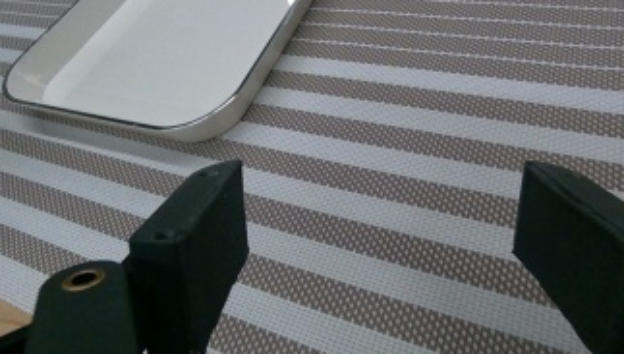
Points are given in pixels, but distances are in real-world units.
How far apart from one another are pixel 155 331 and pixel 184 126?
0.391 ft

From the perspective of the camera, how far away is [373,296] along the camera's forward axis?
137 millimetres

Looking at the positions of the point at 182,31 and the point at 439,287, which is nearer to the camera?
the point at 439,287

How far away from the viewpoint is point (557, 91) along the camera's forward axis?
0.522 ft

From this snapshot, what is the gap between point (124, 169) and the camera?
0.20 meters

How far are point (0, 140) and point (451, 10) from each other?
0.25m

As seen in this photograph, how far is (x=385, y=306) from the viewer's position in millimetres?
135

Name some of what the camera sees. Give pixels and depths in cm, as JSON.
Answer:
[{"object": "tray", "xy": [170, 29], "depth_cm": 25.8}]

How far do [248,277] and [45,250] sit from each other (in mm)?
96

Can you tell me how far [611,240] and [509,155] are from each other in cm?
9.2

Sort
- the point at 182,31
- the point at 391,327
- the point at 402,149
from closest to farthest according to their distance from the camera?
the point at 391,327 < the point at 402,149 < the point at 182,31

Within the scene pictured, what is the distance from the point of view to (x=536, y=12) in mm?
186

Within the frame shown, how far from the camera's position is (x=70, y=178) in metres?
0.21

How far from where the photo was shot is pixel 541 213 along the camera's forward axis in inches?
3.30

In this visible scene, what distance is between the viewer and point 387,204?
0.505 feet

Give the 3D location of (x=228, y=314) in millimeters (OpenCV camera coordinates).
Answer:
(-28, 47, 149)

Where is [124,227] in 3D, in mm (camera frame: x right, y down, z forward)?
(-78, 21, 183)

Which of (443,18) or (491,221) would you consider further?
(443,18)
